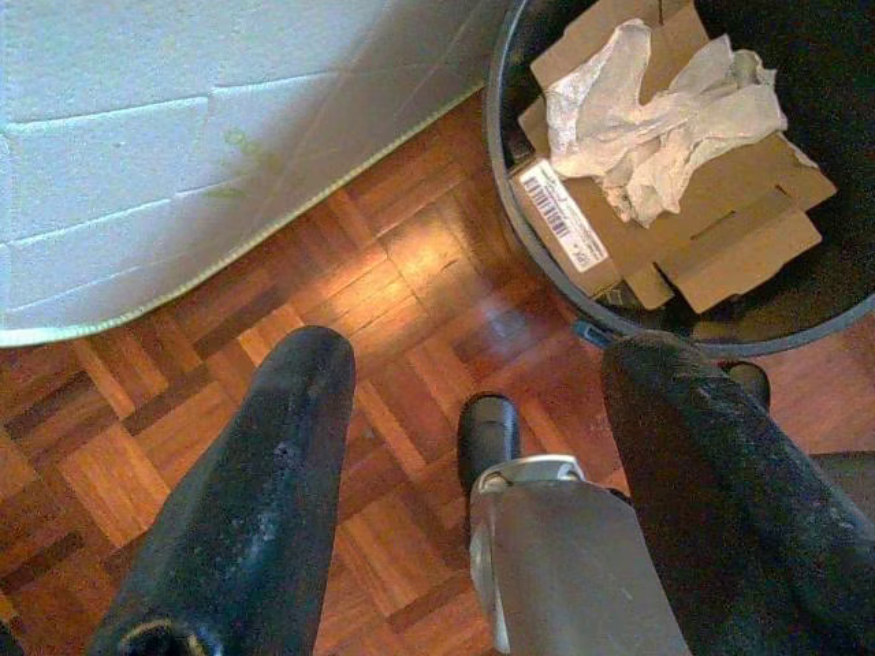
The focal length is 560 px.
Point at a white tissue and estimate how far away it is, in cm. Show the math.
Location: (643, 151)
Edges: (573, 176), (733, 52)
Apparent span = √((733 - 573)² + (176 - 52)²) = 202 px
Actual span ≈ 15.5 cm
Distance from the camera = focal length × actual span / apparent span = 560 × 15.5 / 202 = 43.0 cm
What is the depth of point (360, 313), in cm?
63.3
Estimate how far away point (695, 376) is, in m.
0.080
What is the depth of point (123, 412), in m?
0.639
